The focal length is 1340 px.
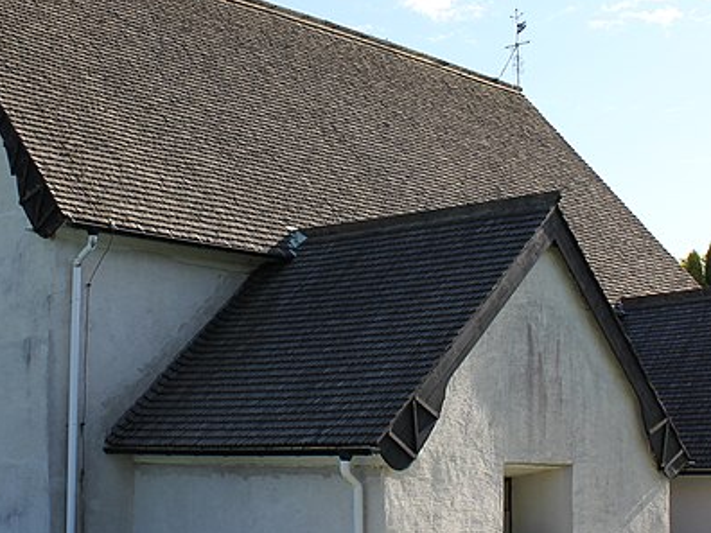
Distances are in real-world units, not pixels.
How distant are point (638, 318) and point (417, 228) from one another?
30.2ft

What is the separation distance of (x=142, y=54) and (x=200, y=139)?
242 centimetres

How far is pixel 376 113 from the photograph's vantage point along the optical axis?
2732 centimetres

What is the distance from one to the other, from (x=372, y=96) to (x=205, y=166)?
7.49 metres

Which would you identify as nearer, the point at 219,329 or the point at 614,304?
the point at 219,329

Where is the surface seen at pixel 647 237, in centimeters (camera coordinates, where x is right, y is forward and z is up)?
(672, 3116, 67)

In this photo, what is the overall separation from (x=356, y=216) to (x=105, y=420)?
6.30 m

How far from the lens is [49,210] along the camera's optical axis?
1828 centimetres

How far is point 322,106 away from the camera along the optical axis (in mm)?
26076

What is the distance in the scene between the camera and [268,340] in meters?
18.8

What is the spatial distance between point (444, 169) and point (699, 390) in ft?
21.2

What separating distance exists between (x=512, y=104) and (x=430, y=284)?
16478 millimetres

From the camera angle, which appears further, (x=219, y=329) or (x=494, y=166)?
(x=494, y=166)

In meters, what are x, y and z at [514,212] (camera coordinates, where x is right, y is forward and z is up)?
(2.17, 18.40, 0.74)

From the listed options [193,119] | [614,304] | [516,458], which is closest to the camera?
[516,458]

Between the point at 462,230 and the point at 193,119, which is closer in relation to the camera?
the point at 462,230

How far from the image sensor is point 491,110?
105 feet

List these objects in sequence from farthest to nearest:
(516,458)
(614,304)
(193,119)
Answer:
(614,304) → (193,119) → (516,458)

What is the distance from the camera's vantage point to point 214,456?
17378 mm

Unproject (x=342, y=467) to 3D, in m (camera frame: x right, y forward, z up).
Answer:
(-0.16, 15.64, -2.33)

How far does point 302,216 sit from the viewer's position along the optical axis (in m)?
22.0

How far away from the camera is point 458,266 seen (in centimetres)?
1794

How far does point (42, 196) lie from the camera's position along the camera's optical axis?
60.5 ft
